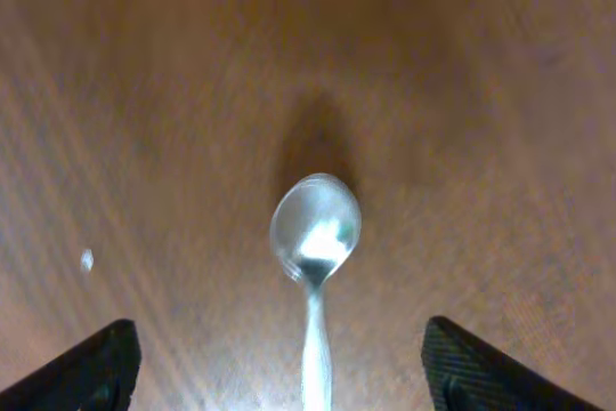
- Is the spoon still farther away than 7 centimeters along the line the tool tip is pointing? Reply YES or NO.
- NO
- To point the jaws dead-on at the spoon, how much should they move horizontally and vertically in the gripper's frame in cm?
- right 1.2 centimeters / up 1.5 centimeters
